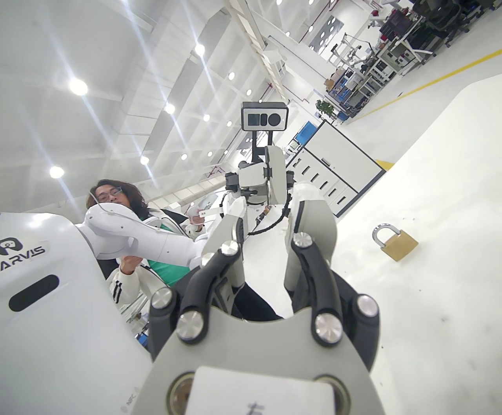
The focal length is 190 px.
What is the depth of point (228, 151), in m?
6.606
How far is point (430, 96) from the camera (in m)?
2.271
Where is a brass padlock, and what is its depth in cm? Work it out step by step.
Pixel: (401, 244)
Opposite edges: (384, 251), (401, 230)
Apparent span = √((401 - 384)² + (251 - 230)²) = 27 px
Physical span ≈ 4.3 cm
Distance from the camera = focal length · physical span / apparent span = 190 · 4.3 / 27 = 30.3 cm
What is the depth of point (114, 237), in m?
0.486
